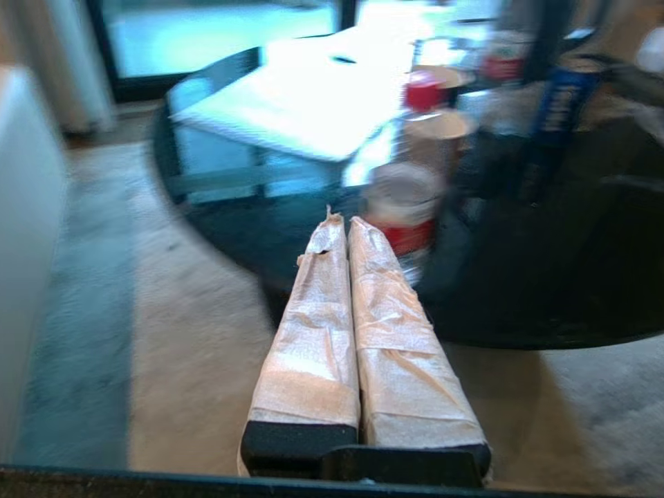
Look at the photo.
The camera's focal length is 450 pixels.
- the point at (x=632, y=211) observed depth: 60 centimetres
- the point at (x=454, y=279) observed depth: 49 centimetres
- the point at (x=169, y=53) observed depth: 183 centimetres
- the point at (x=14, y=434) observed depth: 59 centimetres
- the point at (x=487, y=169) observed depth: 67 centimetres
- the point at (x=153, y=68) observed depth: 183 centimetres
